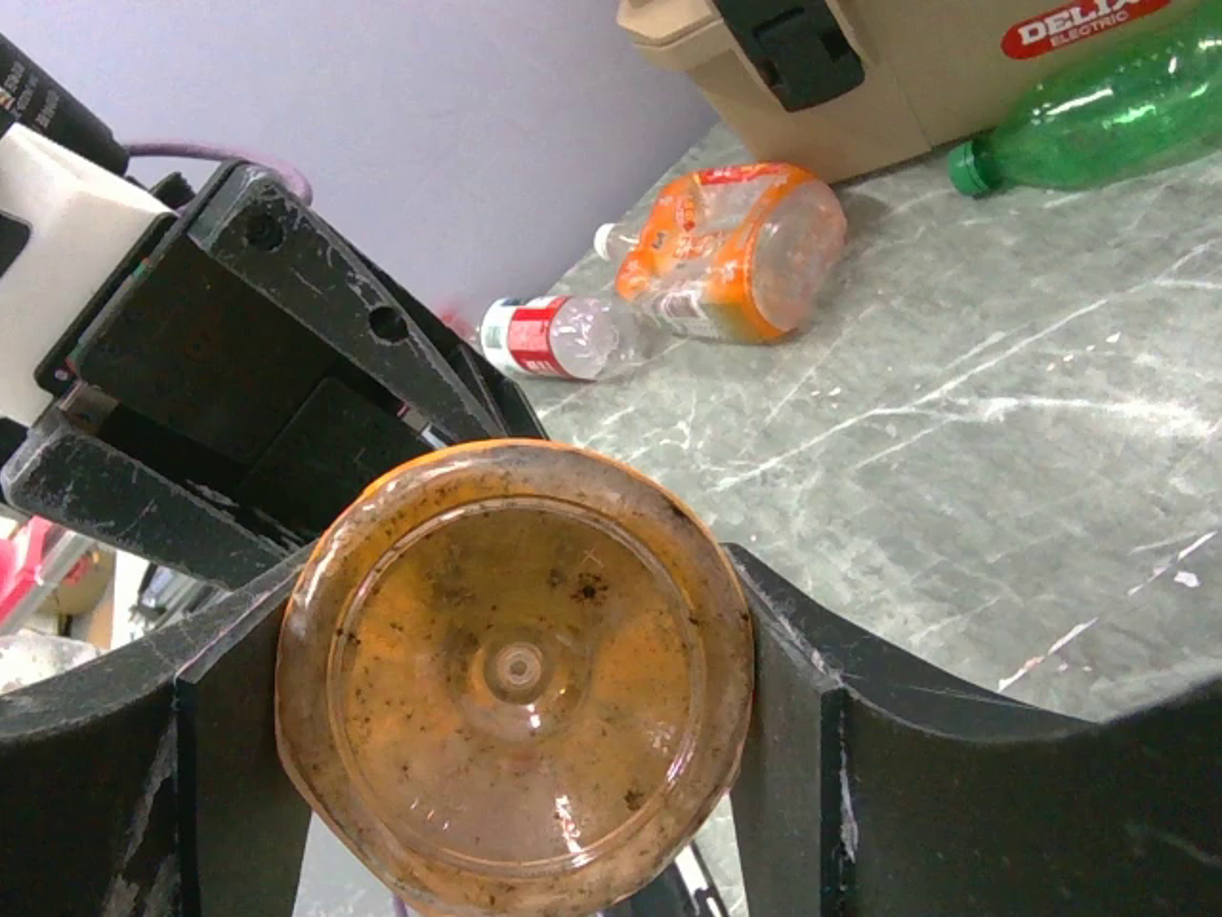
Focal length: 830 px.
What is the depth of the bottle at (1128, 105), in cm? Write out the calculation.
True size ≈ 6.5 cm
Opposite edges: (1104, 56), (1159, 167)
Size in the image = √((1159 - 1104)² + (167 - 56)²) = 124 px
Distance = focal length · true size / size in the image = 830 · 6.5 / 124 = 43.5 cm
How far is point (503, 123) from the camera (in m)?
0.67
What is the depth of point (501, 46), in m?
0.64
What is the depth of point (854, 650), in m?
0.09
